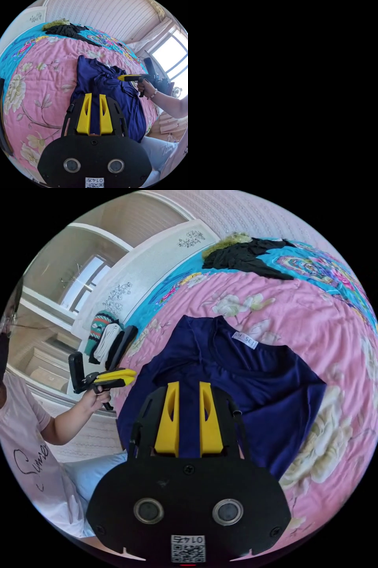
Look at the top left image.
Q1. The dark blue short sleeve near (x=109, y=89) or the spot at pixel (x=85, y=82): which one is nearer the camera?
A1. Going with the spot at pixel (x=85, y=82).

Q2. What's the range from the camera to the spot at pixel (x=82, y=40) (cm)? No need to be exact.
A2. It's 48 cm away.

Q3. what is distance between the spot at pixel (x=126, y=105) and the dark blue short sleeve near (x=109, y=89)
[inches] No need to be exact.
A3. I get 6 in.

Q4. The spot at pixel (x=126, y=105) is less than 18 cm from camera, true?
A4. No.

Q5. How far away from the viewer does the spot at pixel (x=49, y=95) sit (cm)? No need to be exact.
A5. About 20 cm.

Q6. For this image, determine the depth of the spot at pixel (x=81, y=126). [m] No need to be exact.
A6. Its depth is about 0.07 m.

